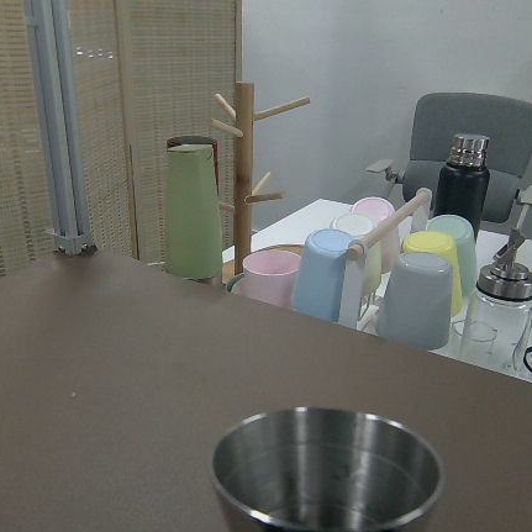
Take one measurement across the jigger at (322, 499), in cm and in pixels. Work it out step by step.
Physical span ≈ 7.5 cm
Edge pixels: (219, 499), (437, 499)
Span in the image = 437 − 219 = 218 px
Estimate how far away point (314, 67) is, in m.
2.404
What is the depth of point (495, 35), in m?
2.022
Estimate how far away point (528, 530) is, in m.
0.344
